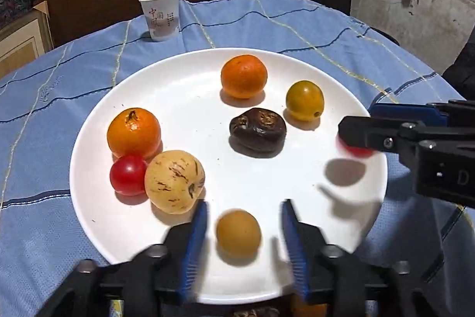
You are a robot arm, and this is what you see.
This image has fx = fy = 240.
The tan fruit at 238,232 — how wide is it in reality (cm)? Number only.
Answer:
2.1
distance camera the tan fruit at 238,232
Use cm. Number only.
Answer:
10.2
